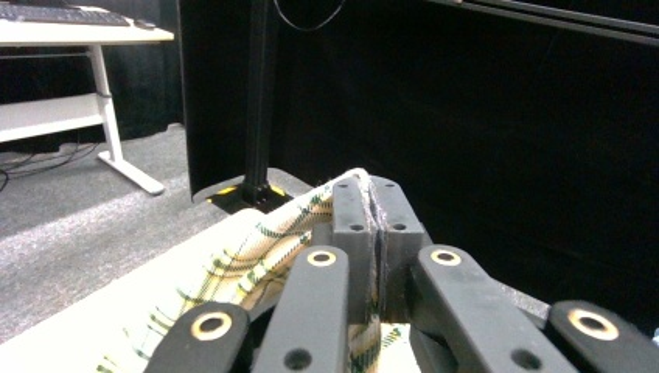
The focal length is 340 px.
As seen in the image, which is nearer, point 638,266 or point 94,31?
point 638,266

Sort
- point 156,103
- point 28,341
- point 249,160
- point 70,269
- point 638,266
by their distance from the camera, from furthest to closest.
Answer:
point 156,103 → point 249,160 → point 70,269 → point 638,266 → point 28,341

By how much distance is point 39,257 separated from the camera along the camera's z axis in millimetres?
1193

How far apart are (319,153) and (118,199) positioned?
3.099 ft

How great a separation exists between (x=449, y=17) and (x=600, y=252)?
89.0 cm

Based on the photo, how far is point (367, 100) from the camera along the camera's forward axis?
1.304 metres

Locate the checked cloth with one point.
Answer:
(257,257)

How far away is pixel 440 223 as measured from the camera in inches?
52.35

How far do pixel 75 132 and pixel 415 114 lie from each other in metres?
1.789

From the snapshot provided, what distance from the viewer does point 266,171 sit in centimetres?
164.0

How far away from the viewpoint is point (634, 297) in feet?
3.521

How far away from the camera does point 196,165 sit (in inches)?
54.58

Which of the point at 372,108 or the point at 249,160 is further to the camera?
the point at 249,160

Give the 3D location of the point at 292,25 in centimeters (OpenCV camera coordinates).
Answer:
(-14.3, -62.4, 130.1)

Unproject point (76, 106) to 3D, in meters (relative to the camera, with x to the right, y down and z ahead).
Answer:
(-1.167, -0.371, 1.543)

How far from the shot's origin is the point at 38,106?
143.0 centimetres

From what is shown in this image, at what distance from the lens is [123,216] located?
56.92 inches

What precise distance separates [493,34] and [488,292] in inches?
45.53
